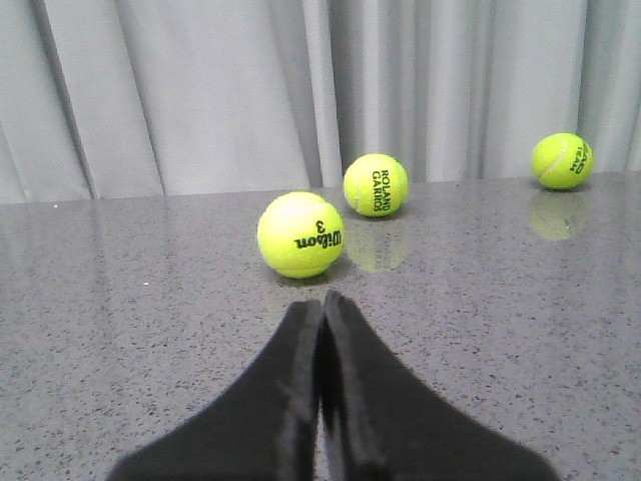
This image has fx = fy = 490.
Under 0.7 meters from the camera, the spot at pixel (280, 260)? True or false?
True
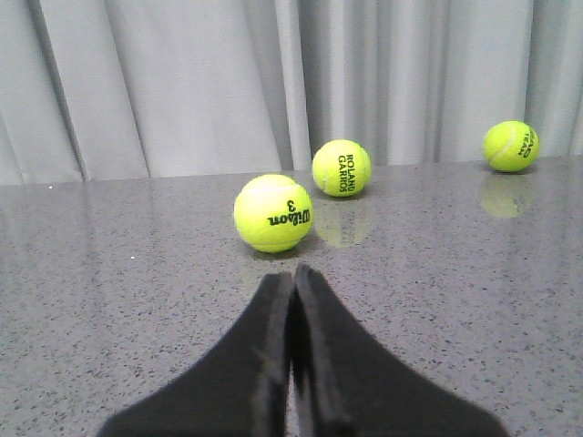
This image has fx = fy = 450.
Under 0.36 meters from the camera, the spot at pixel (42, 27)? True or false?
False
